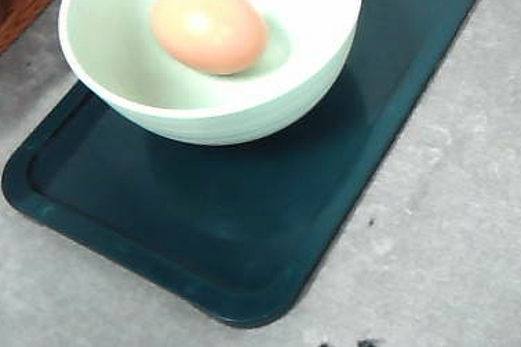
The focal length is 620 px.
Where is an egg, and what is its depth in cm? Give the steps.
Pixel: (208, 26)
Edge pixels: (156, 0), (262, 53)
Size in pixels = √((262 - 156)² + (53 - 0)²) = 119 px
True size ≈ 5.4 cm
Depth = focal length · true size / size in pixels = 620 · 5.4 / 119 = 28.1 cm
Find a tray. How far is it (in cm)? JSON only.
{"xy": [229, 226], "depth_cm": 28.8}
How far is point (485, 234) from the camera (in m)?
0.28
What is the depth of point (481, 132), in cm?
30.5
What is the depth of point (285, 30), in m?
0.32
